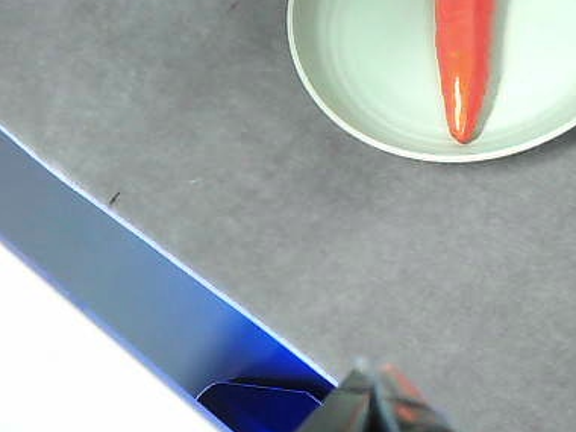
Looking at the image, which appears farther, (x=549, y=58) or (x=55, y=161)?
(x=55, y=161)

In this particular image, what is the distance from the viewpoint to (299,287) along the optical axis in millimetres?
362

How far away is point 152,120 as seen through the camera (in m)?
0.43

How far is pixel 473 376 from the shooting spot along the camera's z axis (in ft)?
1.04

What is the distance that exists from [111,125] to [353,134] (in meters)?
0.16

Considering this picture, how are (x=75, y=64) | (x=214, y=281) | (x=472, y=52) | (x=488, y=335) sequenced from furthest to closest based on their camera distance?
(x=75, y=64), (x=214, y=281), (x=472, y=52), (x=488, y=335)

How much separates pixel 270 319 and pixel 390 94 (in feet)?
0.46

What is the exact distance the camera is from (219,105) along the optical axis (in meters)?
0.42

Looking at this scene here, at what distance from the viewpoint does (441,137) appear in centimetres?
36.4

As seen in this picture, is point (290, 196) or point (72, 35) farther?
point (72, 35)

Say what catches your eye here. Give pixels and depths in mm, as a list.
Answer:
- carrot [467,2]: 354 mm
- plate [560,26]: 363 mm

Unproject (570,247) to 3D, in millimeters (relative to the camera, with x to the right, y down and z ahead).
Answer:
(139, 15, 324)

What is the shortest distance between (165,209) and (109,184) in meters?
0.04

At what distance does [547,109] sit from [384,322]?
0.14 meters

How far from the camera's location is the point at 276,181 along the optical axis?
0.39m

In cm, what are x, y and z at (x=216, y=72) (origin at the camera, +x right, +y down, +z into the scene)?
(-4.3, -8.7, 42.8)

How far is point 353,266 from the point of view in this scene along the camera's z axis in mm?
357

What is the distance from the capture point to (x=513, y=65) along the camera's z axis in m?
0.36
